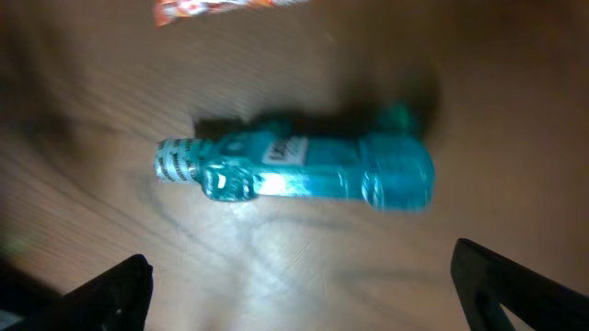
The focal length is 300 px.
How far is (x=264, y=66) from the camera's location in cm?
22.2

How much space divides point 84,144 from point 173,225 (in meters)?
0.105

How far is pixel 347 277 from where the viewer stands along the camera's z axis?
0.255 meters

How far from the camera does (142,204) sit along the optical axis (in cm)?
26.6

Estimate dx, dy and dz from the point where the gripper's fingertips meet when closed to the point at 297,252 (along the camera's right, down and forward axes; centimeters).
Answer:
(0.5, 4.1, 16.1)

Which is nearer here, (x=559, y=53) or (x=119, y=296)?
(x=119, y=296)

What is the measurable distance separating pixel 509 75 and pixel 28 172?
0.405 meters

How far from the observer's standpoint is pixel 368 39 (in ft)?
0.682

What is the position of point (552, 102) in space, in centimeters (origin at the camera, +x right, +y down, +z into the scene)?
(17.8, -4.2, 20.1)

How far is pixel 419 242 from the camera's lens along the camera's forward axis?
239 mm

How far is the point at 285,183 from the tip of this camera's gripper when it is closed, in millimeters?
80

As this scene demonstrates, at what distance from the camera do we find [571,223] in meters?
0.219

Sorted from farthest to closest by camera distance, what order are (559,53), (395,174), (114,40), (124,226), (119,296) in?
(124,226)
(114,40)
(559,53)
(395,174)
(119,296)

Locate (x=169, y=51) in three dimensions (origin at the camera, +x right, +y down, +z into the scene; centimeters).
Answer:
(-9.4, -8.6, 22.9)

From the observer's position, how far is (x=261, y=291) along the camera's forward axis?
0.887 ft

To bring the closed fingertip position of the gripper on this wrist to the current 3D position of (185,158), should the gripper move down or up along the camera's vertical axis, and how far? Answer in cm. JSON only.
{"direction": "up", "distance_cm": 3.8}

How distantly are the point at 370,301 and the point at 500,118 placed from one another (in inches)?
6.98

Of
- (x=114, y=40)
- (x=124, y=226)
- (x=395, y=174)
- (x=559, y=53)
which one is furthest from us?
(x=124, y=226)

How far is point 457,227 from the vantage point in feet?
0.759

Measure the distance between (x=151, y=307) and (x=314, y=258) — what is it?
6.82 inches

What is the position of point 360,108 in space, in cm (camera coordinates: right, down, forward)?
(5.0, -4.1, 22.0)

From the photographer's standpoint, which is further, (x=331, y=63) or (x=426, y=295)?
(x=426, y=295)

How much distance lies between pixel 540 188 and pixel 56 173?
1.313 ft

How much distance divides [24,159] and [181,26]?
7.73 inches

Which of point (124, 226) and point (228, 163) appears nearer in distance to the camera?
point (228, 163)

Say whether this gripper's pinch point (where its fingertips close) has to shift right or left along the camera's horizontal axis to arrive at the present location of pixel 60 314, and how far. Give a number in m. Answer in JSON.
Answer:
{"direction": "left", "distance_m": 0.049}

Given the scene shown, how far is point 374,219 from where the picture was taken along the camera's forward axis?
23.9cm
